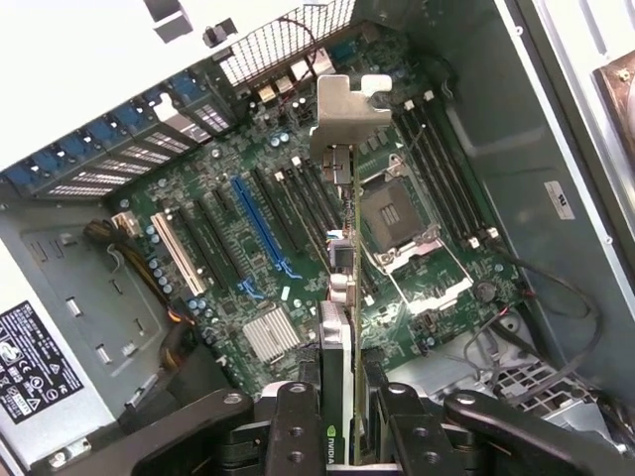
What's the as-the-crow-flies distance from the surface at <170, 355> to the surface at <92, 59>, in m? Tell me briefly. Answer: It's about 0.290 m.
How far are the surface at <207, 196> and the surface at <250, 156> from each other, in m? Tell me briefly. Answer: Around 0.056 m.
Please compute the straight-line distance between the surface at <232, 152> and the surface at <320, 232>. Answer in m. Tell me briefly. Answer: 0.113 m or so.
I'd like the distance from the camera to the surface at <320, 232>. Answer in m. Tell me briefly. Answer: I'd say 0.375 m.
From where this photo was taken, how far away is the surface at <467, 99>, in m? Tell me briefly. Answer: Estimated at 0.329 m.
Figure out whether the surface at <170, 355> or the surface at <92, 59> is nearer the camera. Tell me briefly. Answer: The surface at <170, 355>, it seems.
